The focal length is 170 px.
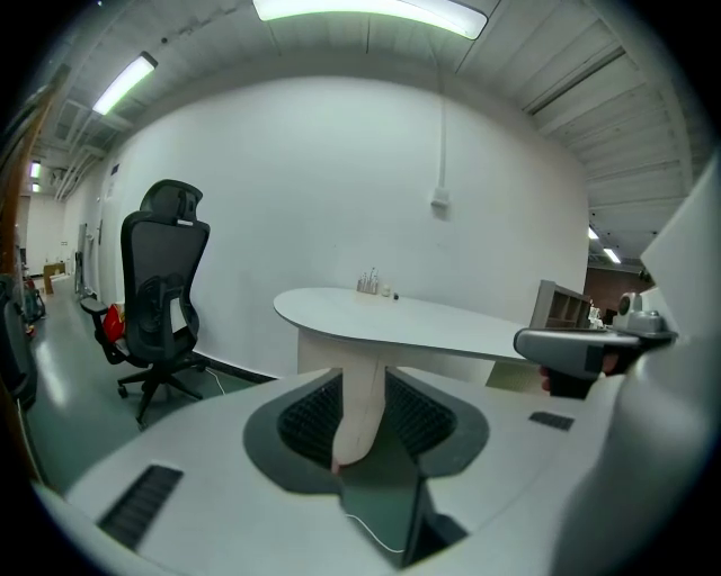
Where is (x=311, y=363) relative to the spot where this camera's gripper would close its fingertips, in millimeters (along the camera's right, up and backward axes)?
(-170, -193, -409)

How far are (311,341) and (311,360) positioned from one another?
0.07 metres

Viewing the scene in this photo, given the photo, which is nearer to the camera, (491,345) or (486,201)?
(491,345)

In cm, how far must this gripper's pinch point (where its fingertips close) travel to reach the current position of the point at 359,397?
51.7

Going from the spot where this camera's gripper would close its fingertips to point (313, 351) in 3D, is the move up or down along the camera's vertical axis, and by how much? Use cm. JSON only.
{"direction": "down", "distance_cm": 14.3}

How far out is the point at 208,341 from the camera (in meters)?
0.94

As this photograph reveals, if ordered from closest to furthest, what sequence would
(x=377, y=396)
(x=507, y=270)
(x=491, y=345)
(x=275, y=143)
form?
(x=491, y=345) → (x=377, y=396) → (x=275, y=143) → (x=507, y=270)

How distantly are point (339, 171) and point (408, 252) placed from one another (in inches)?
22.49

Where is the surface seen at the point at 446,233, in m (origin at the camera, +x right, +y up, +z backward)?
(0.475, 0.310, -0.859)

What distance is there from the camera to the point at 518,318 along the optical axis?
0.96 meters

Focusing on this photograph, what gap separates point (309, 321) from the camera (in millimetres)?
405

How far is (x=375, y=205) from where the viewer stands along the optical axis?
2.719ft

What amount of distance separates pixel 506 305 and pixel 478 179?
0.83 metres

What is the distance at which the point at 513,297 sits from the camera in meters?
0.93

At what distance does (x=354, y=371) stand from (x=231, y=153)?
54.68 inches

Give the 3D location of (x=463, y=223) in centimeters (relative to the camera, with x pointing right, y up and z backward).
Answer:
(58.7, 37.8, -85.2)

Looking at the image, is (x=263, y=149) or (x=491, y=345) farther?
(x=263, y=149)

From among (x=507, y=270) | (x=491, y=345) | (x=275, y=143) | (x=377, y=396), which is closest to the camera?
(x=491, y=345)

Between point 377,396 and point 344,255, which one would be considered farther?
point 344,255

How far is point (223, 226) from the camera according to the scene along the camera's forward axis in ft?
2.69

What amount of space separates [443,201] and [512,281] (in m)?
0.71

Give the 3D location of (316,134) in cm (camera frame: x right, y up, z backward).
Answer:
(-25.7, 88.5, -75.2)

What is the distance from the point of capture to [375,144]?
77.3 centimetres

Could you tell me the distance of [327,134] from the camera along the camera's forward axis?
75.4 cm

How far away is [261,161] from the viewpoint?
2.513 ft

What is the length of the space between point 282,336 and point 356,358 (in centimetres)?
64.9

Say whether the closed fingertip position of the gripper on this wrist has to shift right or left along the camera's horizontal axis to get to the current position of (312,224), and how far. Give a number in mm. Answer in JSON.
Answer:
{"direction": "left", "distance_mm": 260}
